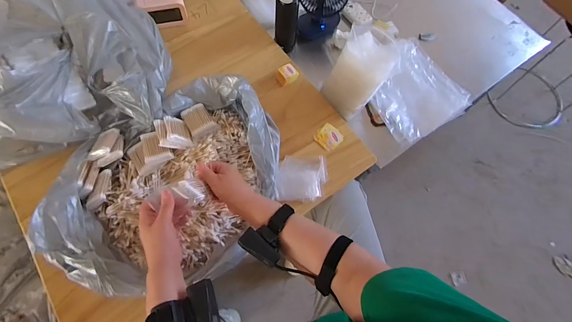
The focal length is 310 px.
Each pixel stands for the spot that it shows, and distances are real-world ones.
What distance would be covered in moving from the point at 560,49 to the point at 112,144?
193.2 centimetres

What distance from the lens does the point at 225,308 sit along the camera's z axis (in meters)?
1.089

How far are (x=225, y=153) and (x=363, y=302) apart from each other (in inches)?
16.95

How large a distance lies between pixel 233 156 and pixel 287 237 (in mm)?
277

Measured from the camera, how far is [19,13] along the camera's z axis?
67.0 cm

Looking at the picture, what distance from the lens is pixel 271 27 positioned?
100.1cm

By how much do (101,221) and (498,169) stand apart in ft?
5.145

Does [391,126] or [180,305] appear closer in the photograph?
[180,305]

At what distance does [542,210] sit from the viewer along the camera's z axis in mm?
1329

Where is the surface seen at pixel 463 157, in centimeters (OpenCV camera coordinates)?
(81.4, -1.5, 140.5)

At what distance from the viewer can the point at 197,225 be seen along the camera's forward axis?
63.4 centimetres

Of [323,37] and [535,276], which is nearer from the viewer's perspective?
[323,37]

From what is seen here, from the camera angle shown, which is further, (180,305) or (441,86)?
(441,86)

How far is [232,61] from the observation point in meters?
0.913

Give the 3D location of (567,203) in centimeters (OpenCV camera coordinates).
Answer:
(124.0, 18.7, 135.0)

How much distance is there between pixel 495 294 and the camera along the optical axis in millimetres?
1170

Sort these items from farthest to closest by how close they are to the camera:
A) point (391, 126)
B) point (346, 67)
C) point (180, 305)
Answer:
1. point (391, 126)
2. point (346, 67)
3. point (180, 305)

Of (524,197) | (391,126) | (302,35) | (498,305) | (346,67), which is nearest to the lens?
(346,67)

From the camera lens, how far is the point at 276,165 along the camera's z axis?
722 mm

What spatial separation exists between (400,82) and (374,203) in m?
0.517

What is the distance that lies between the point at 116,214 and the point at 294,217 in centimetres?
37.3

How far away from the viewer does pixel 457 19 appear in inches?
46.67

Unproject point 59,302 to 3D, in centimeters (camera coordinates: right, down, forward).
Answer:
(-47.4, 29.6, 64.1)
